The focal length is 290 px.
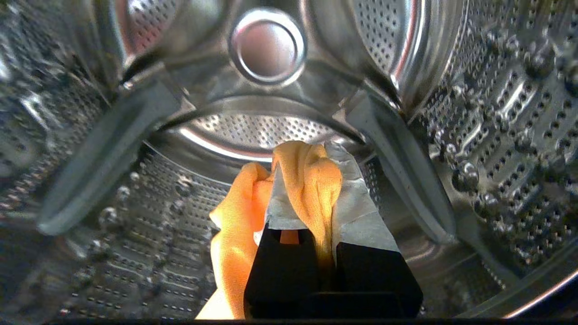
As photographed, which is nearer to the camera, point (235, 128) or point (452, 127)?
point (452, 127)

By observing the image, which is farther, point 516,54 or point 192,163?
point 192,163

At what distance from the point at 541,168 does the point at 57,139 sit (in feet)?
1.810

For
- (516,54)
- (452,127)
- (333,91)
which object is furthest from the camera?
(333,91)

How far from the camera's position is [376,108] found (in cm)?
53.1

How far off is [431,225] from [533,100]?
0.575ft

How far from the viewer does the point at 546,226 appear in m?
0.262

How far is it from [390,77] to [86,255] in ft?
1.766

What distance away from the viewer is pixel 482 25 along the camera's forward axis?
36.1 centimetres

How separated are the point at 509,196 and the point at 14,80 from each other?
565 millimetres

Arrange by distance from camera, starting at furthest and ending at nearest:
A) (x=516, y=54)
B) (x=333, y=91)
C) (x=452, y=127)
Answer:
(x=333, y=91), (x=452, y=127), (x=516, y=54)

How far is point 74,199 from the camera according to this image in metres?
0.359

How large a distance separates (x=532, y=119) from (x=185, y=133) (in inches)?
21.27

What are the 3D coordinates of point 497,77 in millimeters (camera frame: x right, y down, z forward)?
(245, -99, 339)

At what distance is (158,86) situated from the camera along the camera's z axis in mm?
519

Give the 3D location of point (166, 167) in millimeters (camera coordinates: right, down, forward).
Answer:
(-237, 11, 559)

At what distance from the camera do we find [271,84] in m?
0.526

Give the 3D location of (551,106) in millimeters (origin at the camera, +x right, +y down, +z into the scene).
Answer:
(249, -52, 272)

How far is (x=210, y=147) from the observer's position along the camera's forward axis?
0.602m

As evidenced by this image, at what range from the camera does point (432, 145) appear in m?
0.441

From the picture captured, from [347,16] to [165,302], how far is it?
1.648 ft

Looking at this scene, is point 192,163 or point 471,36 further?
point 192,163

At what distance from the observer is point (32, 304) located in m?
0.256
